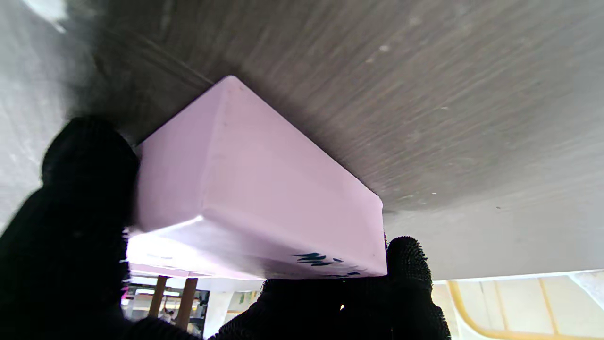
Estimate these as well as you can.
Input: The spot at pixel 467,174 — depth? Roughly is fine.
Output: Approximately 9 centimeters.
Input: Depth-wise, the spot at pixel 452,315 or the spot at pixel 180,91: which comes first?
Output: The spot at pixel 180,91.
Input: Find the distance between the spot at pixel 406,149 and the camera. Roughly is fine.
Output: Approximately 8 centimeters.
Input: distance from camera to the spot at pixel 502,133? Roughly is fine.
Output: Approximately 7 centimeters.
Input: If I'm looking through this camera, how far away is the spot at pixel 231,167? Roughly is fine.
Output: Approximately 5 centimeters.
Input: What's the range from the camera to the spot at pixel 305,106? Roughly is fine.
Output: Approximately 7 centimeters.
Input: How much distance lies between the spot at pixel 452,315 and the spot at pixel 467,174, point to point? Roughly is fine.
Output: Approximately 42 centimeters.
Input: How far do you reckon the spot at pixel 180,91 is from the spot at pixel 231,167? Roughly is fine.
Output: Approximately 3 centimeters.
